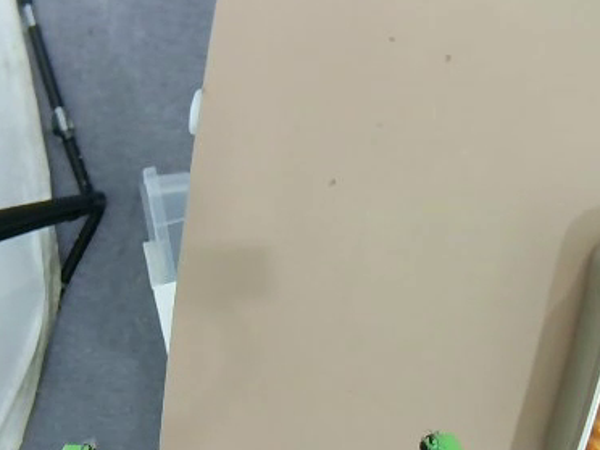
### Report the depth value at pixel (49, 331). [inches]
about 45.7 inches

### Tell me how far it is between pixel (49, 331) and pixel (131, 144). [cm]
about 43.5 centimeters

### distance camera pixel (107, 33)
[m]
about 1.140 meters

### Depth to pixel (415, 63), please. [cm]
about 30.8 centimeters

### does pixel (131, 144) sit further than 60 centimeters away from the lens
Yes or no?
yes

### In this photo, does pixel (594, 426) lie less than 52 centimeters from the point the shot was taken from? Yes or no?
yes

